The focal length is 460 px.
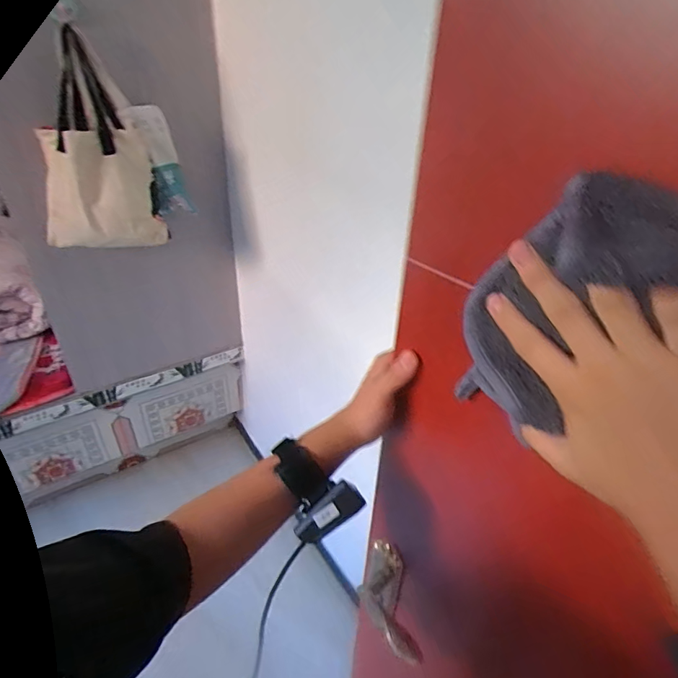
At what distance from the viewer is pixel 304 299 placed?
1750 millimetres

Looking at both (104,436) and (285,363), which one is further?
(285,363)

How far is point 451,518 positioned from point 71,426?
126.8 cm

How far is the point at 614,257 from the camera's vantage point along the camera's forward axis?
0.21 m

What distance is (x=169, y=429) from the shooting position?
167.8cm

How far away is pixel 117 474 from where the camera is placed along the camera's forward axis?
71.71 inches

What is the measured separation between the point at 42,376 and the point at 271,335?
0.75 meters

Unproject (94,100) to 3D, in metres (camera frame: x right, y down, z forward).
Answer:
(-0.494, -0.481, 0.922)

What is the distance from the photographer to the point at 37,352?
4.807 feet

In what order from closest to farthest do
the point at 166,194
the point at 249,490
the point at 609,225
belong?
the point at 609,225 → the point at 249,490 → the point at 166,194

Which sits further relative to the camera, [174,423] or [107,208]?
[174,423]

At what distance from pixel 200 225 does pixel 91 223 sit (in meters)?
0.29

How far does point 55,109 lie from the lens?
36.16 inches

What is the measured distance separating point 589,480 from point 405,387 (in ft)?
0.61

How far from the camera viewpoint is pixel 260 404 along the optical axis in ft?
6.04

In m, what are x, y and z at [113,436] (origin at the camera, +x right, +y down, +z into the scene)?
(-0.767, 0.332, 1.554)

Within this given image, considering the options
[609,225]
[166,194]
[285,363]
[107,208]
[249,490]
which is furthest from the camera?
[285,363]

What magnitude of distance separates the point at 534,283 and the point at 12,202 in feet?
4.51

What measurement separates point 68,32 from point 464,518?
108.8cm

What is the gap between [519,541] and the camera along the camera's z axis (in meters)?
0.60

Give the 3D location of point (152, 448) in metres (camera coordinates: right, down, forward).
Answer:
(-0.735, 0.431, 1.800)

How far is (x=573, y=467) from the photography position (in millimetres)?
272

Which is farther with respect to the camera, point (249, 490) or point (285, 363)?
point (285, 363)
